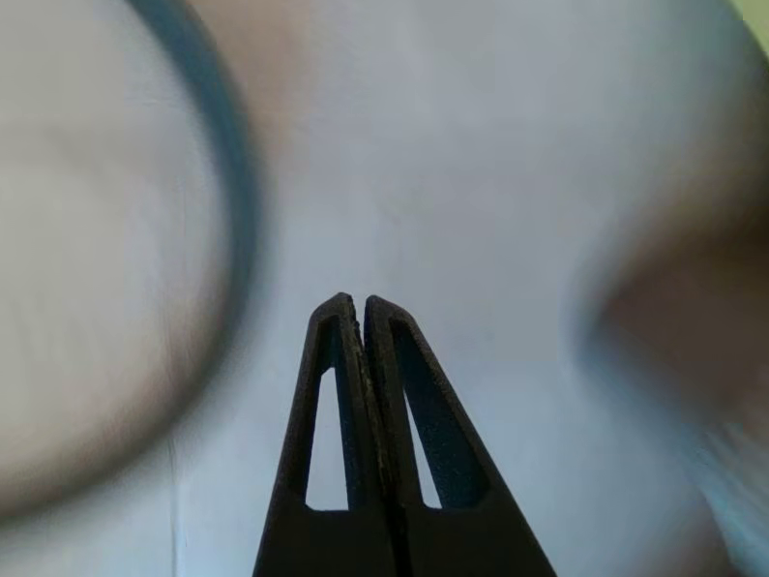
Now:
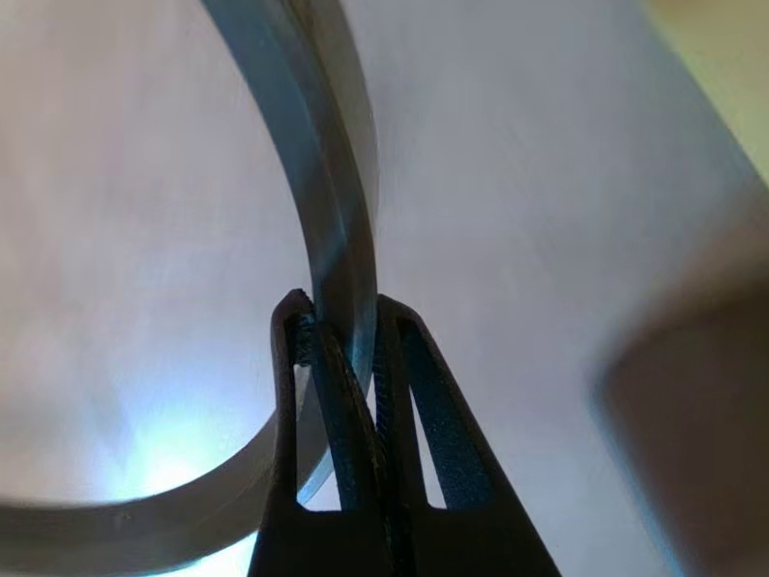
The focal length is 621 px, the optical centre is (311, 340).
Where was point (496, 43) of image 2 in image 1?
out of view
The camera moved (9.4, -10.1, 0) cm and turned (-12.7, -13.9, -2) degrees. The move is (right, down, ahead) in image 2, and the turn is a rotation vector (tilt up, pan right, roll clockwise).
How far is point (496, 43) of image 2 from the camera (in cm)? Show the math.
Same point in image 1: out of view, so can't triangulate
Depth ≈ 14.5 cm
